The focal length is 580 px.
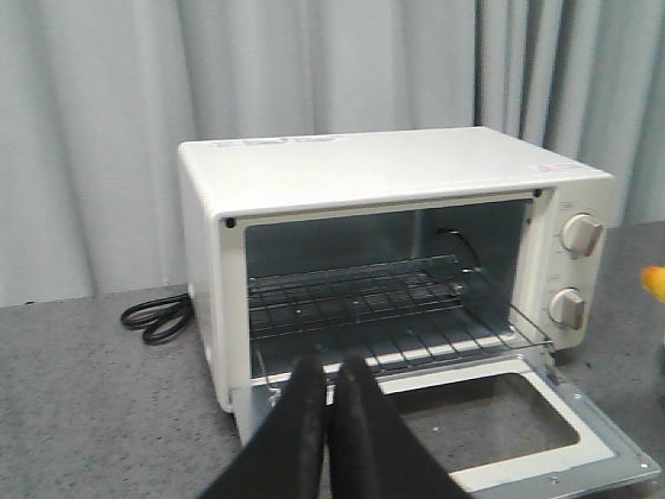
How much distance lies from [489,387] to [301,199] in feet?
0.870

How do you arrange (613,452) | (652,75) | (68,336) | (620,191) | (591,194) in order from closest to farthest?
(613,452) → (591,194) → (68,336) → (652,75) → (620,191)

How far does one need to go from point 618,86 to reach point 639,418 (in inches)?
21.55

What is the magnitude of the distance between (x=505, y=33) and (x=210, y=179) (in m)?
0.495

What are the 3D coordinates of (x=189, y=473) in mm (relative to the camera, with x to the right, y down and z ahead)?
(-109, 171, 454)

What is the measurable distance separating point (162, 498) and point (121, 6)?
0.469 metres

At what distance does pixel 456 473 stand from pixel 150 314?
14.99 inches

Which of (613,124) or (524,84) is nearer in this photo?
(524,84)

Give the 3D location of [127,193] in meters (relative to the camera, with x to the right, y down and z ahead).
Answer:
(-0.236, -0.065, 0.672)

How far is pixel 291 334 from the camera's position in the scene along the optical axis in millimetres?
574

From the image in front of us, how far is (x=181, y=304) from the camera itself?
2.151 feet

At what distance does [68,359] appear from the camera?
585mm

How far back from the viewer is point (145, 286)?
72.3cm

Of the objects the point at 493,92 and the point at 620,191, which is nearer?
the point at 493,92

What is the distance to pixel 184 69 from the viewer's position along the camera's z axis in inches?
25.14

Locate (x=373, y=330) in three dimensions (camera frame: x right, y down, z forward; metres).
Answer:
(0.041, 0.081, 0.584)

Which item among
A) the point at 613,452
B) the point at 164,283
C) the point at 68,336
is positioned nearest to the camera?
the point at 613,452

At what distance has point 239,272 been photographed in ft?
1.427

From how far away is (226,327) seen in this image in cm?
44.7

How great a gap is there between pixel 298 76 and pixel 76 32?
0.248 meters

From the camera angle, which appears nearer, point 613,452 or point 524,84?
point 613,452

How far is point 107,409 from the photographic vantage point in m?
0.519

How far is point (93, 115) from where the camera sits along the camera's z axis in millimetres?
629
